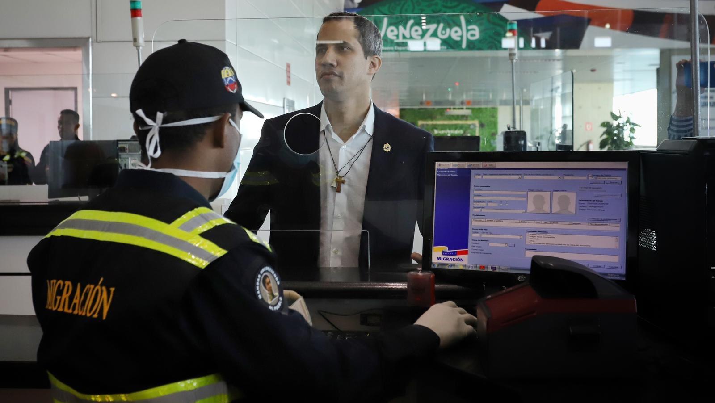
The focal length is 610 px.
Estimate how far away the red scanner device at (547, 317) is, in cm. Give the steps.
Edge pixels: (476, 315), (637, 315)
Physical size ≈ 28.6 cm
Size in pixels = 637 − 476 = 161 px
Depth = focal length × physical size / size in pixels = 610 × 28.6 / 161 = 108.4 cm
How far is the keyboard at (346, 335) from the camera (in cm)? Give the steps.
Edge pixels: (324, 333), (377, 334)
Physical size ≈ 12.4 cm
Size in pixels = √((377 − 324)² + (334 − 333)²) = 53 px
Depth = focal length × physical size / size in pixels = 610 × 12.4 / 53 = 142.7 cm
